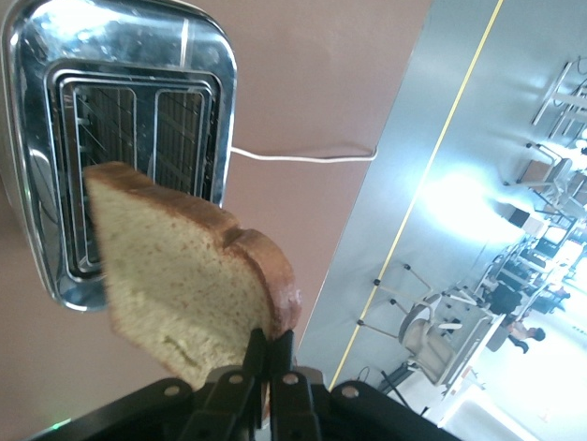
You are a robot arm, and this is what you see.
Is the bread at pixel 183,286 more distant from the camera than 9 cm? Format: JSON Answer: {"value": true}
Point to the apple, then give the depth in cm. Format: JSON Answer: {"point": null, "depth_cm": null}
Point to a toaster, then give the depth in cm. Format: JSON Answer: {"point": [119, 154], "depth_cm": 28}
